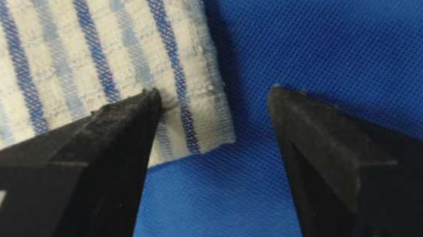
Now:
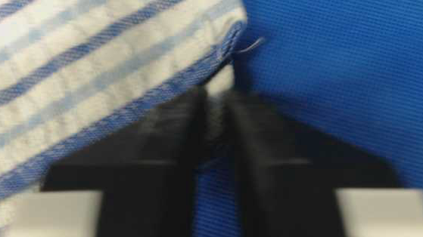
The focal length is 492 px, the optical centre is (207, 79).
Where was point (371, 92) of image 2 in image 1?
out of view
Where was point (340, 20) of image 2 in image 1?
out of view
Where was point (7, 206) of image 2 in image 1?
out of view
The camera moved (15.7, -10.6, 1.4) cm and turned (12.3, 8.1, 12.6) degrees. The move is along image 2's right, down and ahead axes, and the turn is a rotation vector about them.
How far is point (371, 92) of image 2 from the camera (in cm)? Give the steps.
Same point in image 1: out of view, so can't triangulate
Depth ≈ 16.8 cm
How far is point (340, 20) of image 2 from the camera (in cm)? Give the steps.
Same point in image 1: out of view, so can't triangulate
Depth ≈ 17.3 cm
